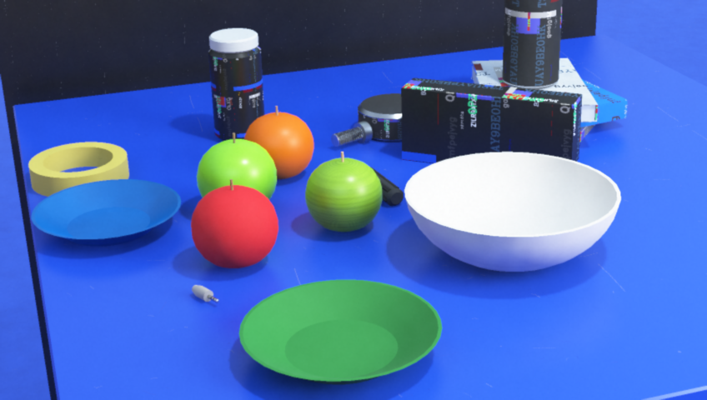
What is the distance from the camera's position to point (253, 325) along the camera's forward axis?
0.95 m

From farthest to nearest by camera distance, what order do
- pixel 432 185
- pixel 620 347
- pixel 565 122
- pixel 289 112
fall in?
pixel 289 112 > pixel 565 122 > pixel 432 185 > pixel 620 347

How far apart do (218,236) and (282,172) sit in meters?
0.22

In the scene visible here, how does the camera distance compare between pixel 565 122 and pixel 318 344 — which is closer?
pixel 318 344

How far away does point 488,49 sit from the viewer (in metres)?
1.71

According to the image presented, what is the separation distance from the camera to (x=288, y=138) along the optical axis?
4.066 feet

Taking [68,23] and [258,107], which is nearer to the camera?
[258,107]

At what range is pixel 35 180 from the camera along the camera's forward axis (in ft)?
4.12

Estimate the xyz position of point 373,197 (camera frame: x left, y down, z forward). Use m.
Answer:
(-0.020, -0.002, 1.123)

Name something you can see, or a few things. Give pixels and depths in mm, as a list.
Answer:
- bolt (353,134): 1357 mm
- plate (106,211): 1203 mm

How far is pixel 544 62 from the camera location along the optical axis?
4.404 feet

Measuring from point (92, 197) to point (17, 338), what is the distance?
1.72 metres

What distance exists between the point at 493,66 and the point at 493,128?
0.20 meters

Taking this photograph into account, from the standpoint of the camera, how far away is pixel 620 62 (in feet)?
5.38

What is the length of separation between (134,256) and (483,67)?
0.54m

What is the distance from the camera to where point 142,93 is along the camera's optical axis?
1.57 m

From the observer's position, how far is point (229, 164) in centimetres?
115.1

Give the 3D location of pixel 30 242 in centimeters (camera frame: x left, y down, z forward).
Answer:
(46.1, 6.1, 166.8)
